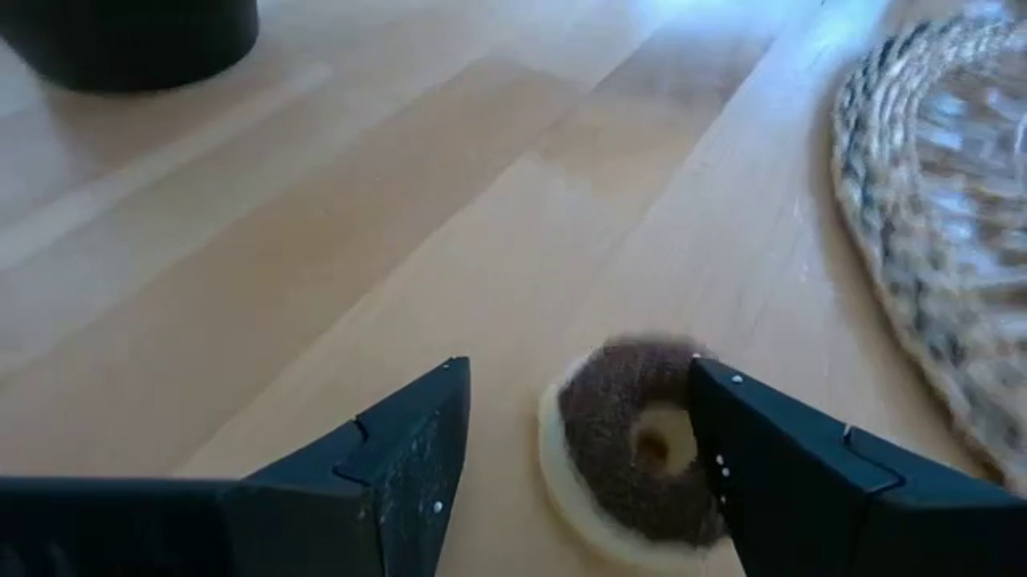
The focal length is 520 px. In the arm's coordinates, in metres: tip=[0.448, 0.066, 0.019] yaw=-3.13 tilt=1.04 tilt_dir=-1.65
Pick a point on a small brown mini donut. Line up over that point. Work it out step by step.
Small brown mini donut: at (621, 470)
Spot straight below the gripper: (547, 427)
Offset right in the image ~ 0.012 m
Offset up in the image ~ -0.016 m
Image right, in the arm's axes = (cos(yaw), sin(yaw)) = (cos(-3.13), sin(-3.13)) = (-1.000, -0.012)
Image up, in the arm's axes = (-sin(yaw), cos(yaw)) = (0.012, -1.000)
Move = offset right * image right + offset up * image up = 0.012 * (-1.000, -0.012) + (-0.016) * (0.012, -1.000) = (-0.012, 0.016) m
New position = tip + move = (0.448, 0.066) + (-0.012, 0.016) = (0.436, 0.082) m
Distance to move = sqrt((-0.012)**2 + 0.016**2) = 0.02000 m
Lined up to begin with (within 0.02 m)? 0.02000 >= 0.02, so no
